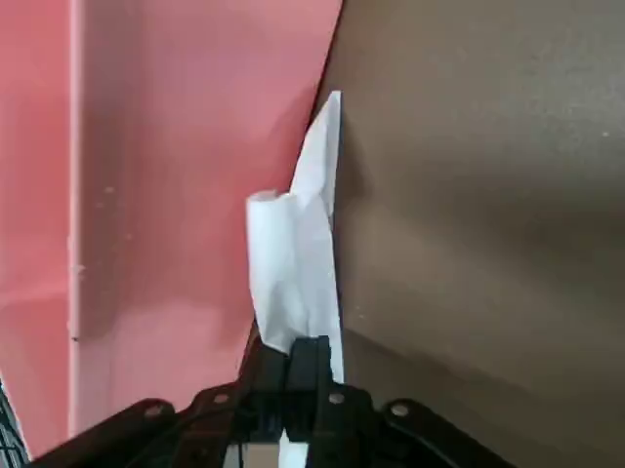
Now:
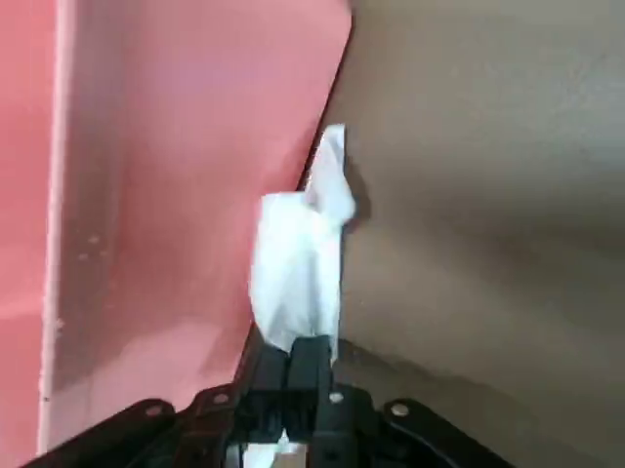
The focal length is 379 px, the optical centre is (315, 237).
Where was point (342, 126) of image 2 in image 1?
[338, 93]
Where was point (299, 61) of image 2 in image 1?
[294, 26]
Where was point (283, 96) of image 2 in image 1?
[280, 60]
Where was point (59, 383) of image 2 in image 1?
[84, 328]
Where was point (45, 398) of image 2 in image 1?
[73, 338]
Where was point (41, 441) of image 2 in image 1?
[73, 380]
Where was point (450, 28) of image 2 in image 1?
out of view
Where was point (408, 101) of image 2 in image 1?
[400, 59]
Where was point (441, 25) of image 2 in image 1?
out of view
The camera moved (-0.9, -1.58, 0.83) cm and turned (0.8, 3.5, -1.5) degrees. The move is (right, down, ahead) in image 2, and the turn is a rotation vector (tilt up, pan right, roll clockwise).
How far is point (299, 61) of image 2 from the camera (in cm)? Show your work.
Match in image 1: (294, 26)
Lens distortion: small
Corrected for the turn = (294, 26) rotated by (-0.8, -3.5, 1.5) degrees = (276, 31)
Shift in y = 31 − 61 = -30 px
Pixels from centre = 31 − 237 = -206 px
Depth = (focal length × move down − pixels from centre × move ahead) ÷ shift = (379 × (-1.58) − (-206) × 0.83) ÷ (-30) = (-598.82 − (-170.98)) ÷ (-30) = -427.84 ÷ (-30) = 14.3 cm
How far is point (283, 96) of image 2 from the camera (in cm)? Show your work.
Match in image 1: (280, 60)
Lens distortion: small
Corrected for the turn = (280, 60) rotated by (-0.8, -3.5, 1.5) degrees = (261, 64)
Shift in y = 64 − 96 = -32 px
Pixels from centre = 64 − 237 = -173 px
Depth = (focal length × move down − pixels from centre × move ahead) ÷ shift = (379 × (-1.58) − (-173) × 0.83) ÷ (-32) = (-598.82 − (-143.59)) ÷ (-32) = -455.23 ÷ (-32) = 14.2 cm
